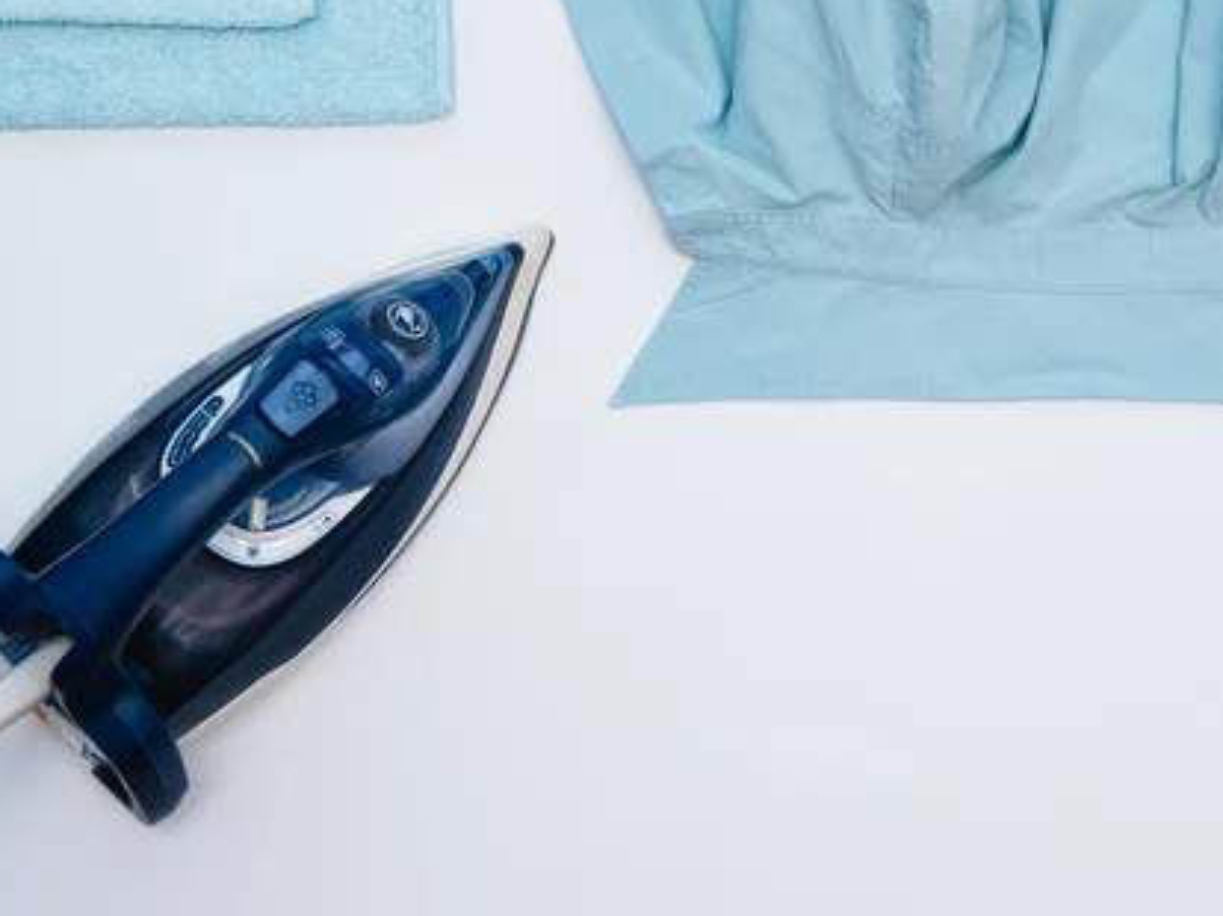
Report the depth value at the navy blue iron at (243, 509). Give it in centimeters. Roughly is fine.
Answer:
110 centimeters
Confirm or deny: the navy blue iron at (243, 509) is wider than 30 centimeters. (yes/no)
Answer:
no
